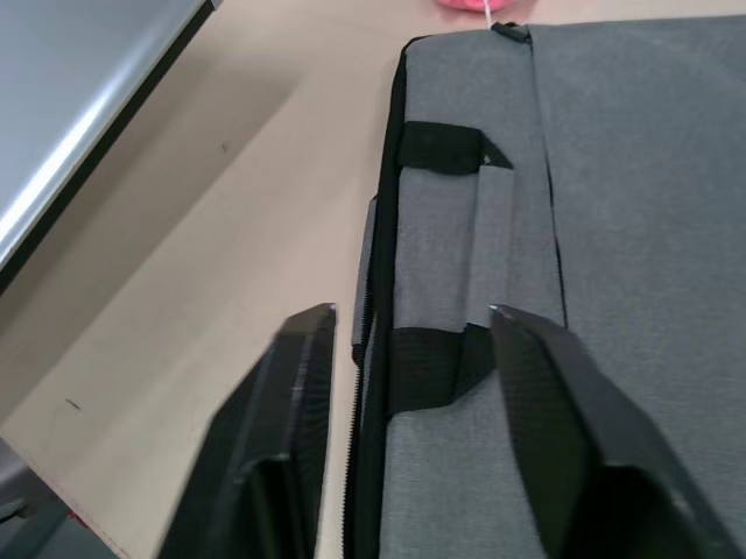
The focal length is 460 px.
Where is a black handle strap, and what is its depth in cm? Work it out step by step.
Pixel: (431, 368)
Opposite edges: (437, 330), (441, 406)
Span in the image = sqrt((441 - 437)^2 + (406 - 330)^2) = 76 px
Physical span ≈ 3.3 cm
Depth = focal length * physical span / span in the image = 460 * 3.3 / 76 = 20.0 cm
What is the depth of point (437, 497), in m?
0.176
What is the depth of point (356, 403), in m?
0.206
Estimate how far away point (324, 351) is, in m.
0.084
